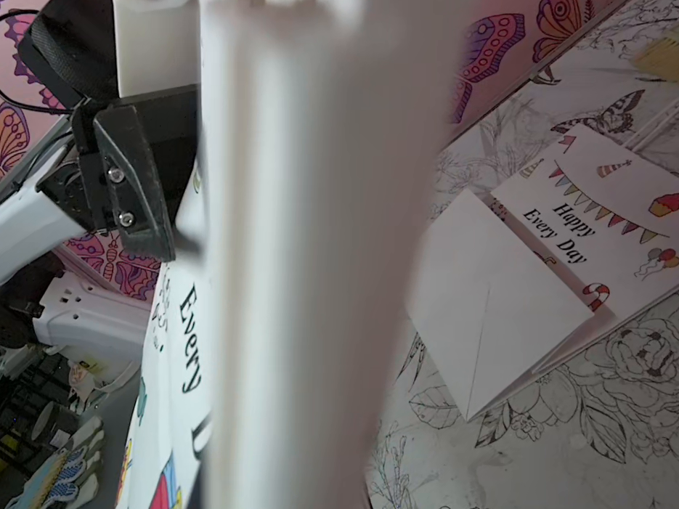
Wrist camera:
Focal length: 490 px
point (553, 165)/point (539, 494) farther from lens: Point (553, 165).
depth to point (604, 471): 42.6 centimetres.
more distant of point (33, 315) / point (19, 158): Point (19, 158).
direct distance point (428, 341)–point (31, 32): 46.4 centimetres.
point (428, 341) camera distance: 56.6 centimetres.
